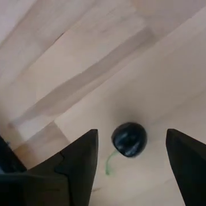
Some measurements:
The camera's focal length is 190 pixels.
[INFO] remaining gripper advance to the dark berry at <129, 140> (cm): 1.7
